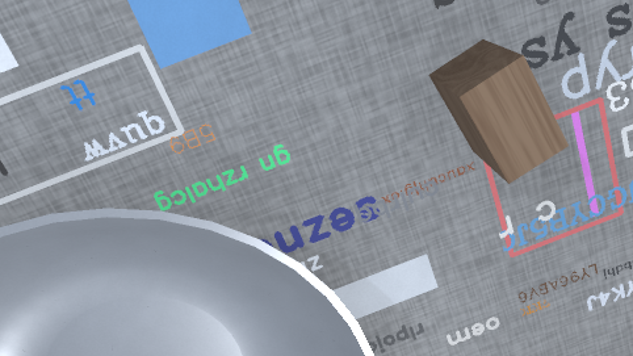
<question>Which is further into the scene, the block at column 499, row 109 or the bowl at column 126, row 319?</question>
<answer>the bowl</answer>
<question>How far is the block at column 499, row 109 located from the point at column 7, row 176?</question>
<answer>17.3 centimeters</answer>
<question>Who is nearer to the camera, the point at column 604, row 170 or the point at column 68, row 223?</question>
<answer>the point at column 68, row 223</answer>
